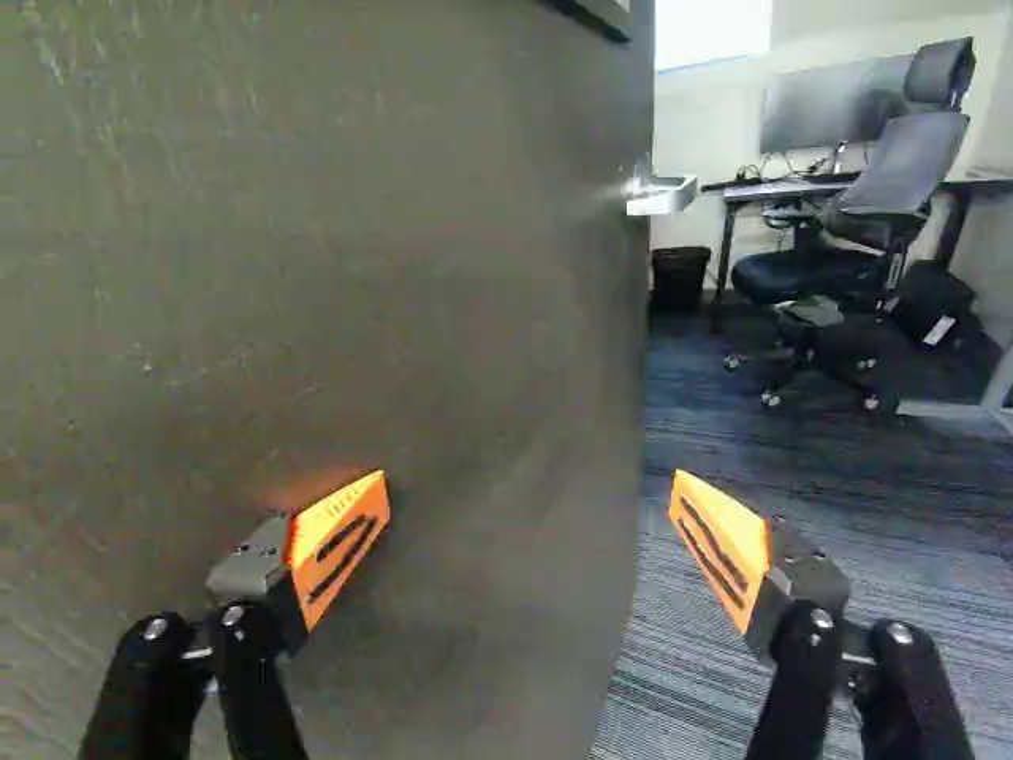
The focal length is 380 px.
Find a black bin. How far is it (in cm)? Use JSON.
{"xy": [682, 277], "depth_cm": 256.1}
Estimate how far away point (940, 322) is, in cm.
178.9
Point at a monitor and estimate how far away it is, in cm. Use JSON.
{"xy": [825, 111], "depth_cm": 196.0}
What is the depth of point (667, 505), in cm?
127.5
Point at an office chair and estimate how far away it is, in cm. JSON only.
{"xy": [910, 167], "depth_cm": 130.6}
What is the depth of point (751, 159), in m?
2.28
